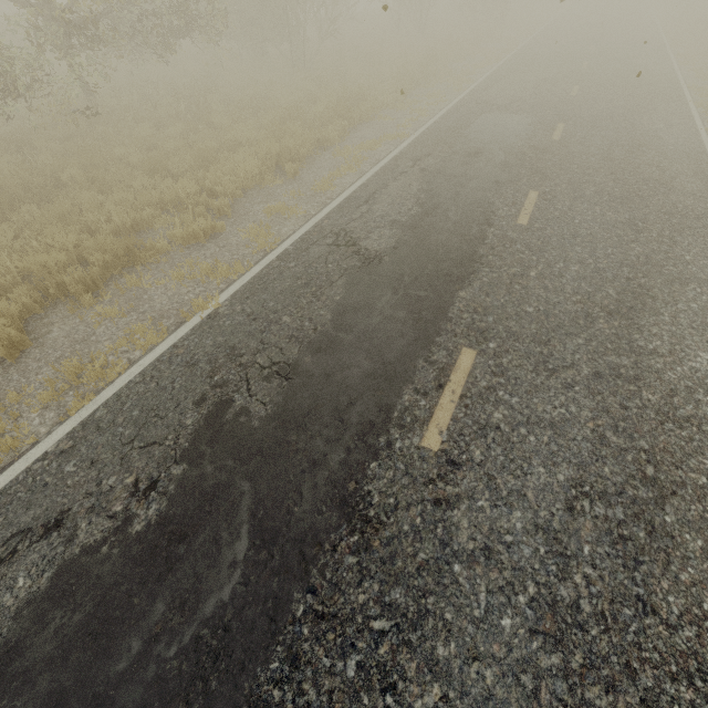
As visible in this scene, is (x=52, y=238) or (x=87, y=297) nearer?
(x=87, y=297)

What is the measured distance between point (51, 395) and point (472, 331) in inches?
209

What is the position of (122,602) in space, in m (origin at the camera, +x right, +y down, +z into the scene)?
(-1.80, 1.92, 2.74)

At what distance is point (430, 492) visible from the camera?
3238 millimetres

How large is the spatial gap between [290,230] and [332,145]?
491cm

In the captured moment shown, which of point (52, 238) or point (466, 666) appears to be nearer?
point (466, 666)

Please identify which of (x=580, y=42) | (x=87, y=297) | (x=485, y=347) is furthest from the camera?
(x=580, y=42)

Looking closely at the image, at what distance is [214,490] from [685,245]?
8.11 metres

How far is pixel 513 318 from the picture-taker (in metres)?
4.79

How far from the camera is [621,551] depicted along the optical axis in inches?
115

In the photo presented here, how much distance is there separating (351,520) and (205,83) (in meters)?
17.2

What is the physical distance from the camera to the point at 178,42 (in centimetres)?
1750

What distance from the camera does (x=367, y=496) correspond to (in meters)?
3.23

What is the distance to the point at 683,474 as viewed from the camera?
338cm

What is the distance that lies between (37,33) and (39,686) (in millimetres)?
14111

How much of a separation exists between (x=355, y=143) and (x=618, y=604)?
11.2 metres

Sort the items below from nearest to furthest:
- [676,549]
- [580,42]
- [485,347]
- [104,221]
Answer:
[676,549] < [485,347] < [104,221] < [580,42]

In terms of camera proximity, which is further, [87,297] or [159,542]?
[87,297]

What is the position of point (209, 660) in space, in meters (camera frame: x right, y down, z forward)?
(-1.01, 2.16, 2.49)

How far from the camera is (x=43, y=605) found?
9.04 feet

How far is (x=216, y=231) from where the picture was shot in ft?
22.9

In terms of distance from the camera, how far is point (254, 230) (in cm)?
678

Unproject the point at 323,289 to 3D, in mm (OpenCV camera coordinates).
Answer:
(-460, -979, 5355)
